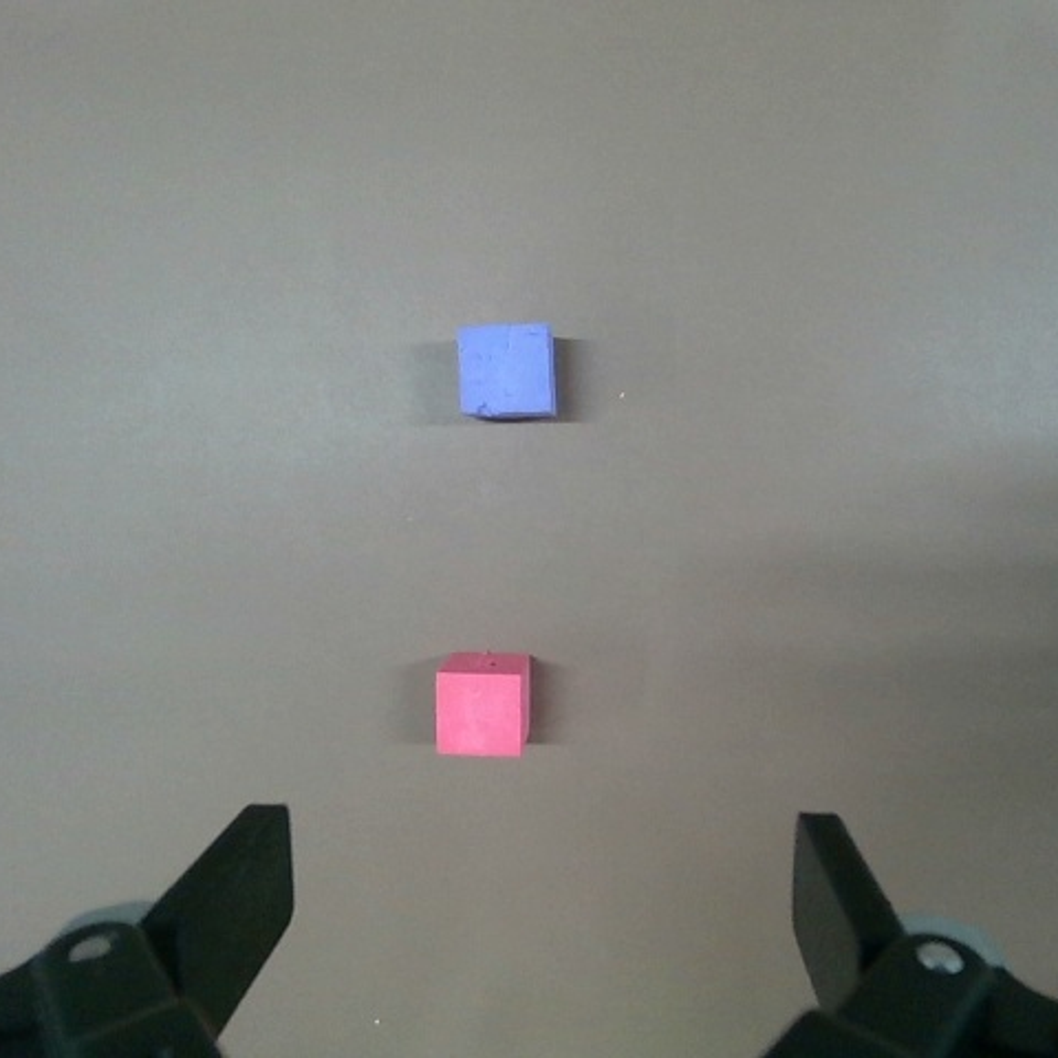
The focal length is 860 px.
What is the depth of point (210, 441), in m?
0.638
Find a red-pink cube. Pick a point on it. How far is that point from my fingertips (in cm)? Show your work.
Where the fingertips would meet: at (544, 861), depth ≈ 16.4 cm
Red-pink cube: at (481, 706), depth ≈ 59.4 cm
Ahead = object depth - fingertip depth = 59.4 - 16.4 = 43.0 cm
Right of the fingertips ≈ -7.0 cm
Down from the fingertips ≈ 5.5 cm
Total distance = √(ahead² + right² + down²) = √(43.0² + (-7.0)² + 5.5²) = 43.9 cm
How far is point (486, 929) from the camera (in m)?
0.671
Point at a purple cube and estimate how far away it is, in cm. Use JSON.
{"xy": [505, 371], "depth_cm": 57.2}
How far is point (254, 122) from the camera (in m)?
0.615
